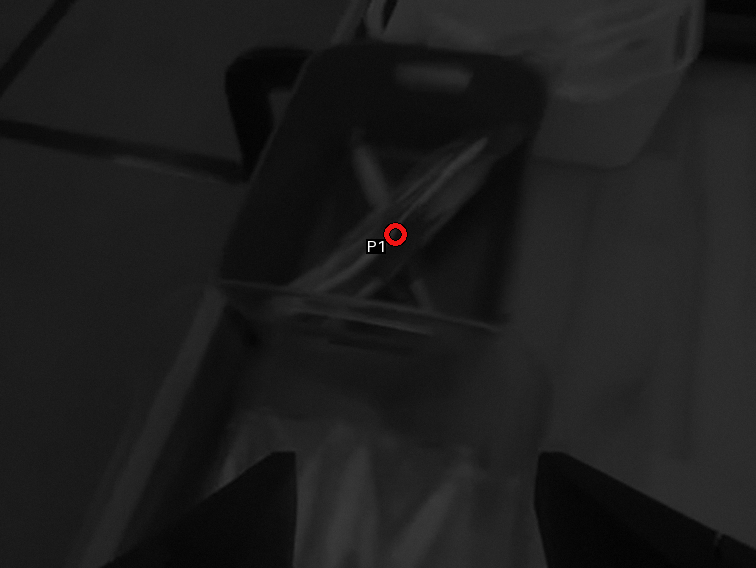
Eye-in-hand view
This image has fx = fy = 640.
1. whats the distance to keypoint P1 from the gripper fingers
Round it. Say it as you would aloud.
twenty-six centimetres
